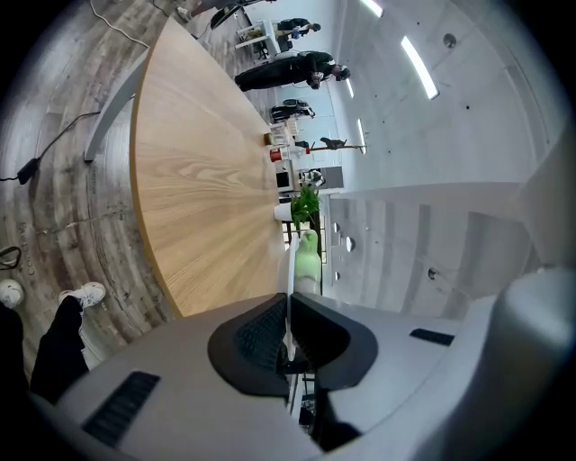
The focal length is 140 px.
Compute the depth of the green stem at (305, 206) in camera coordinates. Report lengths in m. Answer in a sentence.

I'd say 0.64 m.

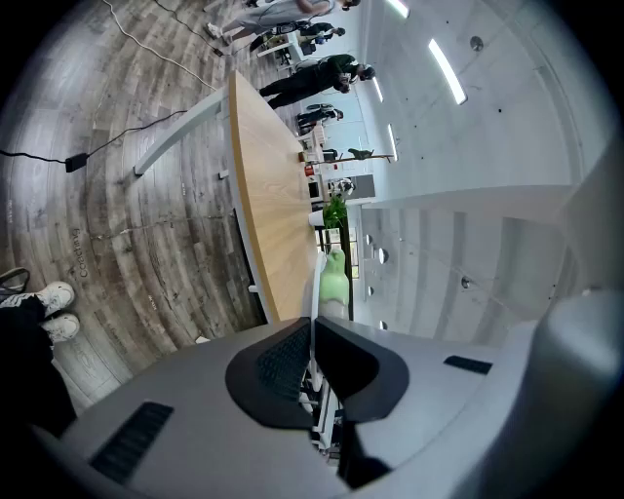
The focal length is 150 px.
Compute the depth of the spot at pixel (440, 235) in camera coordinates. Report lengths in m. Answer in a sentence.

I'd say 2.95 m.

